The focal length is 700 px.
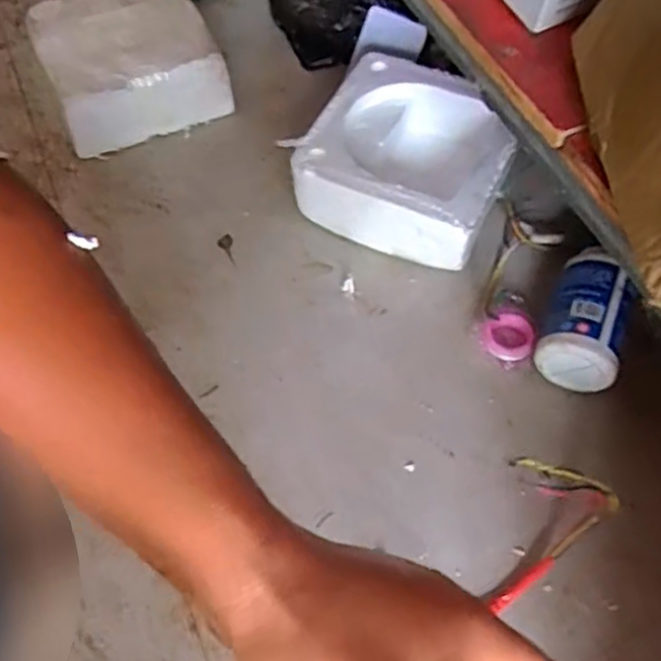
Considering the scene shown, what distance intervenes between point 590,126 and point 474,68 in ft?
0.353

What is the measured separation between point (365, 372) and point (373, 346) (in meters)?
0.029

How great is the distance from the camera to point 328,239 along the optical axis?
0.728m

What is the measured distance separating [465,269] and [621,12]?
35.4 cm

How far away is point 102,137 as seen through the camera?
780mm

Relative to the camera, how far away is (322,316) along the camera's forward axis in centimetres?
68.7

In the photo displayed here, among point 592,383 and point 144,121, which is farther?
point 144,121

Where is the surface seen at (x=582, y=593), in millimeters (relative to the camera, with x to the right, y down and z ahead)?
(201, 209, 558)

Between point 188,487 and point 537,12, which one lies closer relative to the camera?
point 188,487

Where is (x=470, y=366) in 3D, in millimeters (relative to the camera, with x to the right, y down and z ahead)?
(133, 34, 666)

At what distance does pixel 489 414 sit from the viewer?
0.641m

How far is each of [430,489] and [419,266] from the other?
0.764 ft

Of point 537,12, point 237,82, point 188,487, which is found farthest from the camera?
point 237,82

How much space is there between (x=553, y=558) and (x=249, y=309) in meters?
0.353

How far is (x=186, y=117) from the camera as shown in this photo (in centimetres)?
79.5

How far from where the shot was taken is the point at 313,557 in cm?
21.6

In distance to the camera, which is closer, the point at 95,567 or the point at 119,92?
the point at 95,567

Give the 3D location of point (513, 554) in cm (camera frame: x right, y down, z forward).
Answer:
(15.0, 18.3, 57.4)

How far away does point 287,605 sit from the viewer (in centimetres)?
20.2

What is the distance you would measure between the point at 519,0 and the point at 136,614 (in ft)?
1.696

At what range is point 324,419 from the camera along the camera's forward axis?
2.074 ft

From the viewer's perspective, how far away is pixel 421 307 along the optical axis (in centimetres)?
69.8

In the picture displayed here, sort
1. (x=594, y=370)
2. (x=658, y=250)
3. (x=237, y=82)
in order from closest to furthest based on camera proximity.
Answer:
(x=658, y=250) → (x=594, y=370) → (x=237, y=82)
